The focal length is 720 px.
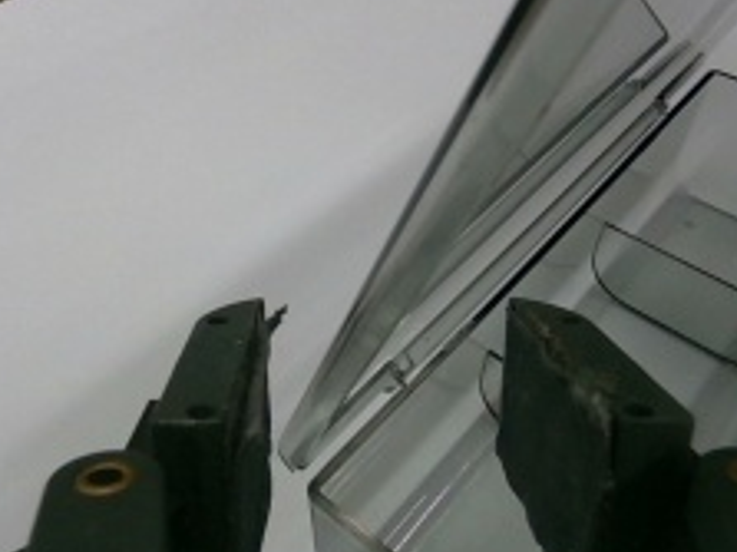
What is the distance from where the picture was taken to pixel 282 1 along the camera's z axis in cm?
34.8

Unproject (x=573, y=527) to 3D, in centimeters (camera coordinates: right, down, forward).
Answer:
(2.3, 2.8, 8.0)

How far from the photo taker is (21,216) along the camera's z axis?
0.238m

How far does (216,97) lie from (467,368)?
6.67 inches

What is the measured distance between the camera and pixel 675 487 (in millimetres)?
73

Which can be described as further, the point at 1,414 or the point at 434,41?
the point at 434,41

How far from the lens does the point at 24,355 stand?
0.650 ft

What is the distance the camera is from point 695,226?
0.801 ft

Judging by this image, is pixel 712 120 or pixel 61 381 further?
pixel 712 120

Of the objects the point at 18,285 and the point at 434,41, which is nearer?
the point at 18,285

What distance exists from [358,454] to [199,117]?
0.606ft

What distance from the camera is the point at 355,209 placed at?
0.246m

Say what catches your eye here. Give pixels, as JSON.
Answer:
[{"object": "raised lid", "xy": [553, 120]}]

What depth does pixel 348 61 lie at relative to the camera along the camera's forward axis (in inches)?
12.28

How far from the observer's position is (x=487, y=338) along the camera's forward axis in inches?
6.88

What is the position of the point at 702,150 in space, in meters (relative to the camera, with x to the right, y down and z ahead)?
(0.108, -0.041, 0.240)

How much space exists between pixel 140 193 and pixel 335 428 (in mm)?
146

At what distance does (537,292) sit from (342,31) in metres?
0.172
